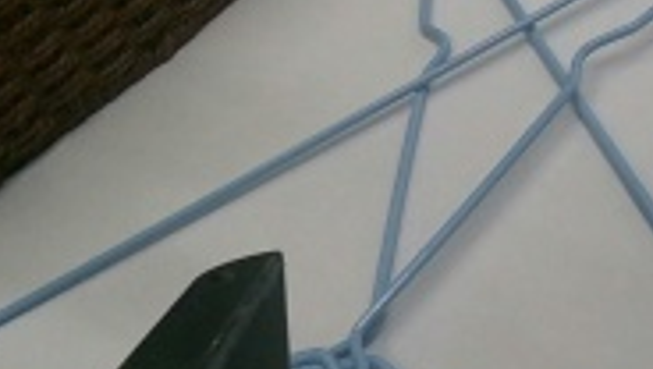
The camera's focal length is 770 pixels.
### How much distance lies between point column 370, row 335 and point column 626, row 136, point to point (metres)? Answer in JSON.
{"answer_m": 0.12}

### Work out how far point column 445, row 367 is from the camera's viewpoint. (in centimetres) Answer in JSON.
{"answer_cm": 23}

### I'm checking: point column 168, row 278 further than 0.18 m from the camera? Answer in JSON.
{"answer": true}

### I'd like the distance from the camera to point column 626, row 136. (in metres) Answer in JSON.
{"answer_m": 0.27}

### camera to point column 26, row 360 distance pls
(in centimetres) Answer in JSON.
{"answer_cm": 30}

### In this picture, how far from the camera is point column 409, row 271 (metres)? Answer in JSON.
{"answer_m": 0.26}

